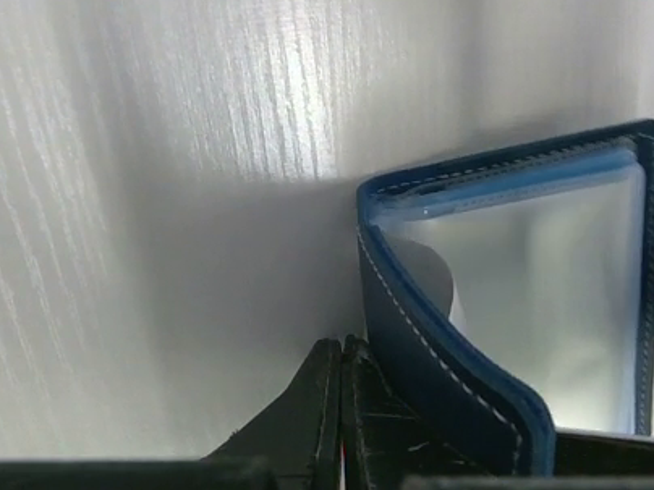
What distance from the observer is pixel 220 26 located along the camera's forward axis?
11.7 cm

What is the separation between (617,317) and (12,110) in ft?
0.515

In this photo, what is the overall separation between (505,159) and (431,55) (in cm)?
3.1

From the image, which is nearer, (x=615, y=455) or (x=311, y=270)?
(x=615, y=455)

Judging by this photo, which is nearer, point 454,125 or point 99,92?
point 99,92

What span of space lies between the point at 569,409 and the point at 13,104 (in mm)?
159

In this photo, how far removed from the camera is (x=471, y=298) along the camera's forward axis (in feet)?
0.516

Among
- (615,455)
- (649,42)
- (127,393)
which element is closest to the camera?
(615,455)

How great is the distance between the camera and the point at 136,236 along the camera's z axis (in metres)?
0.121

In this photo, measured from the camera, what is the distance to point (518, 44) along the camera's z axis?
0.145m

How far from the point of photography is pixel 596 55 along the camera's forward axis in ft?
0.511

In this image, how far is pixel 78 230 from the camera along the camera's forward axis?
11.6 centimetres

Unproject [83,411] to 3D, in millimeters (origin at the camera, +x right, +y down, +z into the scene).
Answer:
(-49, 34, 127)

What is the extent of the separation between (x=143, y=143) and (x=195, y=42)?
0.067 feet

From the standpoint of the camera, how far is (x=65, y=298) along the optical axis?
0.119m

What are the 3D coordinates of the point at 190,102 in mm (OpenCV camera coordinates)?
(-25, -26, 118)

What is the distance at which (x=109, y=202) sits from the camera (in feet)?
0.385

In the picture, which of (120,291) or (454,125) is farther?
(454,125)

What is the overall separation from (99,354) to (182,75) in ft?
0.185

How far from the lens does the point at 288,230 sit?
0.134 m

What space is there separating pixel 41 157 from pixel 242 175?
0.036m

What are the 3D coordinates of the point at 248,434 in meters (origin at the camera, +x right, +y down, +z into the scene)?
(-0.011, 0.027, 0.088)

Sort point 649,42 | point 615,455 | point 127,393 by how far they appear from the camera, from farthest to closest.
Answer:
point 649,42 → point 127,393 → point 615,455
